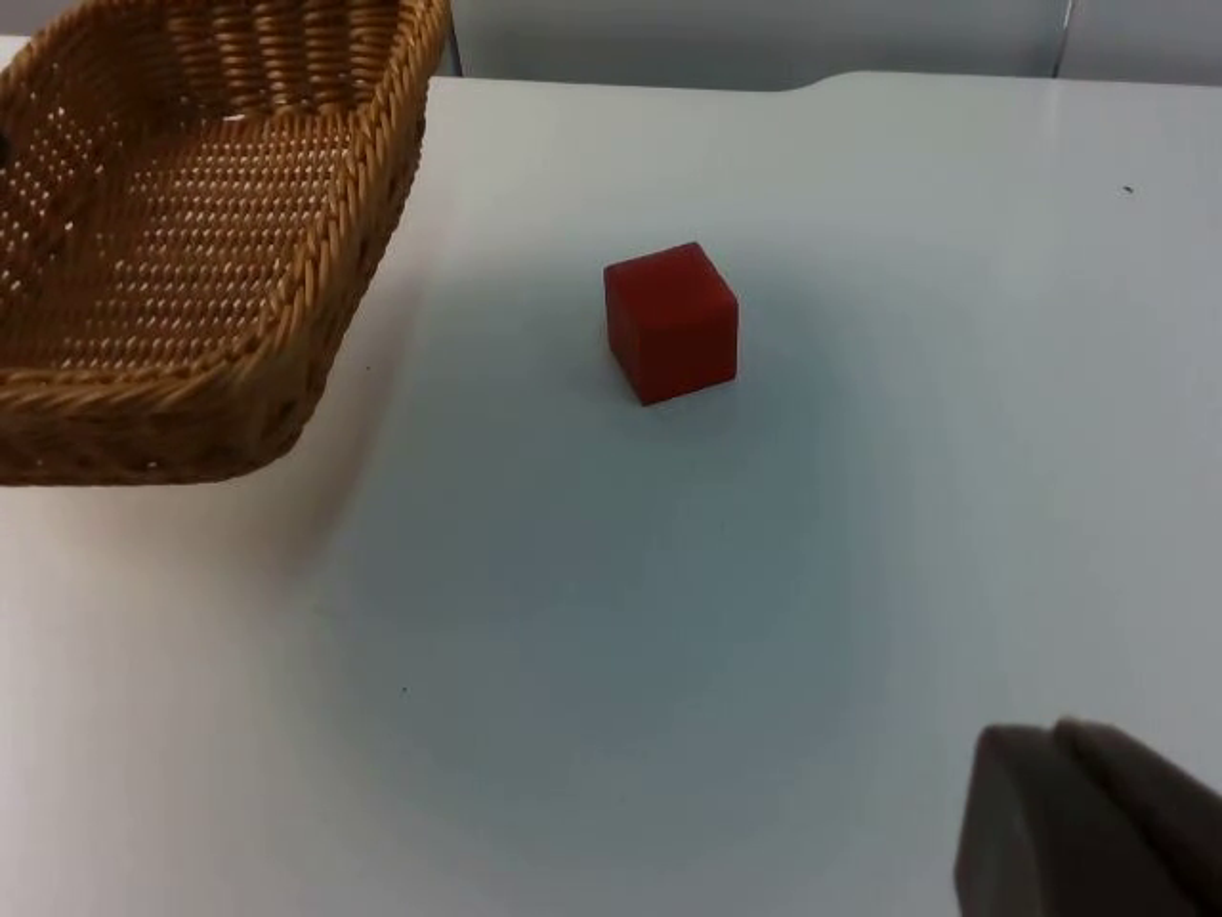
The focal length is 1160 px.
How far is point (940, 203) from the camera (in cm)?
65.1
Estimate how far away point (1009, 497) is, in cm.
50.6
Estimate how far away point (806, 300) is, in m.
0.603
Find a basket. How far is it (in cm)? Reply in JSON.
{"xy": [189, 230], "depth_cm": 53.7}
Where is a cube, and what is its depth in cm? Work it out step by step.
Pixel: (669, 319)
Opposite edges: (653, 254), (693, 392)
Span in the image = sqrt((693 - 653)^2 + (392 - 254)^2) = 144 px
Physical span ≈ 6.8 cm
Depth = focal length * physical span / span in the image = 1160 * 6.8 / 144 = 54.8 cm
